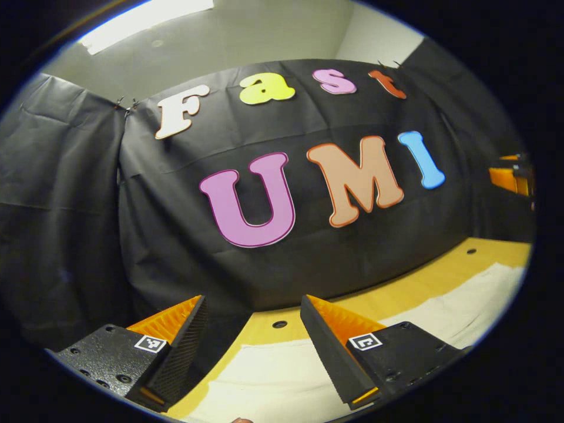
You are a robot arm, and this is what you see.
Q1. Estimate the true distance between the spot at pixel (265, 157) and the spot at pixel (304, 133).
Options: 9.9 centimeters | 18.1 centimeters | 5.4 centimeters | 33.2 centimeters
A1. 18.1 centimeters

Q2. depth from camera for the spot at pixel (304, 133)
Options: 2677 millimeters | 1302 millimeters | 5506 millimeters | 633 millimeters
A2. 633 millimeters

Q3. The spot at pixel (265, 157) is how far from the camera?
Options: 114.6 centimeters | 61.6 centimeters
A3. 61.6 centimeters

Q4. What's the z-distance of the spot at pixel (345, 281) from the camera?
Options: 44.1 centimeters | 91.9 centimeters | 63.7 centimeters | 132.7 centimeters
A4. 63.7 centimeters

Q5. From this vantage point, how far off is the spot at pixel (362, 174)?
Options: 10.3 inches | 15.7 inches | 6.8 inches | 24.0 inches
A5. 24.0 inches

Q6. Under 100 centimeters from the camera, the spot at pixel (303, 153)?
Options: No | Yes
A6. Yes

